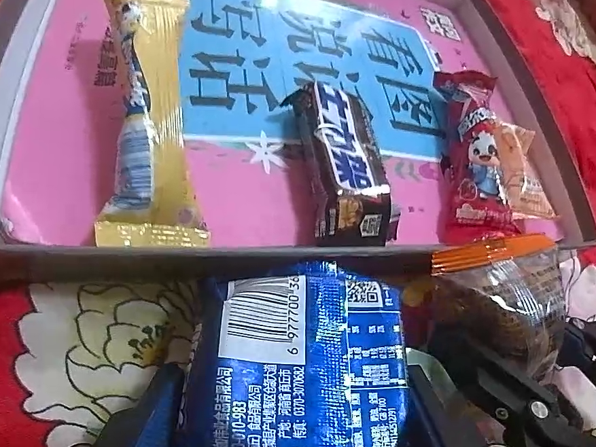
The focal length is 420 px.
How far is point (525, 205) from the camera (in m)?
0.194
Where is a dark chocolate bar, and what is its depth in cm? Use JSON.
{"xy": [348, 166], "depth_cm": 15.4}
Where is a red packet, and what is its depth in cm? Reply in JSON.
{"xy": [474, 159], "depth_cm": 18.5}
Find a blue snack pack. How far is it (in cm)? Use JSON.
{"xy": [297, 383], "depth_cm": 9.6}
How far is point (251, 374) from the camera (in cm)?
9.5
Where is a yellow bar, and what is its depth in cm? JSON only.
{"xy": [147, 125], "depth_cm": 12.0}
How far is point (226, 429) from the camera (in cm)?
8.9
